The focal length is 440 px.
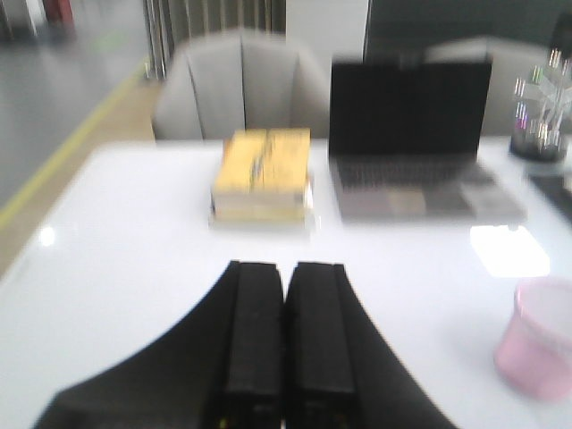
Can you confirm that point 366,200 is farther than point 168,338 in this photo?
Yes

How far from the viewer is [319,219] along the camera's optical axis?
71.6 centimetres

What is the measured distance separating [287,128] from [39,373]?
85.7 centimetres

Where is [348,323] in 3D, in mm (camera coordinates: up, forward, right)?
(-26, 90, 13)

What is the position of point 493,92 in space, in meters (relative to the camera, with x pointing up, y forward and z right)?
(0.255, 1.104, 0.517)

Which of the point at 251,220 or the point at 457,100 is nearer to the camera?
the point at 251,220

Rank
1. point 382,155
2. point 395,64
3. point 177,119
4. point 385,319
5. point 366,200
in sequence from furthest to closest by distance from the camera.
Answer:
point 177,119
point 382,155
point 395,64
point 366,200
point 385,319

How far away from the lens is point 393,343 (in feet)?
1.687

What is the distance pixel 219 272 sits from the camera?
61.2 centimetres

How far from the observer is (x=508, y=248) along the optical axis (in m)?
0.659

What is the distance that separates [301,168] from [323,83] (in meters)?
0.467

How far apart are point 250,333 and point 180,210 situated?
0.674 meters

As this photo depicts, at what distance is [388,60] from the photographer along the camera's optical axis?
31.46 inches

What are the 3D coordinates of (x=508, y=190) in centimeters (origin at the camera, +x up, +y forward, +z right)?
(0.7, 77.9, 39.0)

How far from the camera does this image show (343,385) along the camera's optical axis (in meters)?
0.072

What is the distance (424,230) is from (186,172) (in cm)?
45.1

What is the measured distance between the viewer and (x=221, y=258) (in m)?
0.635

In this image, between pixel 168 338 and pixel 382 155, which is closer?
pixel 168 338

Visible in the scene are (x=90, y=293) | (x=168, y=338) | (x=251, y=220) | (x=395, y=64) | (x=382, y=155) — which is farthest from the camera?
(x=382, y=155)

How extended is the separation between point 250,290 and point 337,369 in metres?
0.032

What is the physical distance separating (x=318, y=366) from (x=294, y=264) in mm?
554

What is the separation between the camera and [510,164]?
882mm

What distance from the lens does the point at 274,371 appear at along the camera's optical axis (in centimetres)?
7.6
